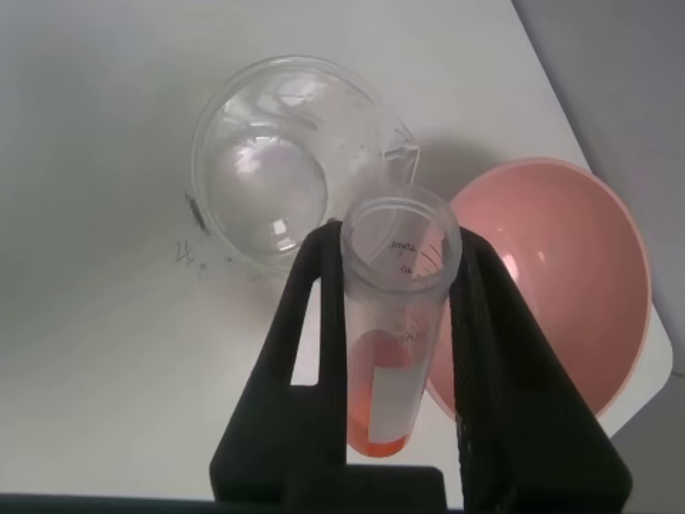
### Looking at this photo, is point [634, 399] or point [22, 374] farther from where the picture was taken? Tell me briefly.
Depth comparison of point [634, 399] and point [22, 374]: the farther is point [634, 399].

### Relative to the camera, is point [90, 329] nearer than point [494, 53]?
yes

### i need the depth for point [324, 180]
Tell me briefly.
The range from the camera to point [324, 180] is 27.3 centimetres.

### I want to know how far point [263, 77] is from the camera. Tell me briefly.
In this image, the depth of point [263, 77] is roughly 25.7 centimetres.

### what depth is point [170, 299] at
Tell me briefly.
The distance between the lens and point [170, 299] is 25.2 centimetres.

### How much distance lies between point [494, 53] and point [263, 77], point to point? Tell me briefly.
Taking depth into account, point [494, 53] and point [263, 77] are 15.6 centimetres apart.

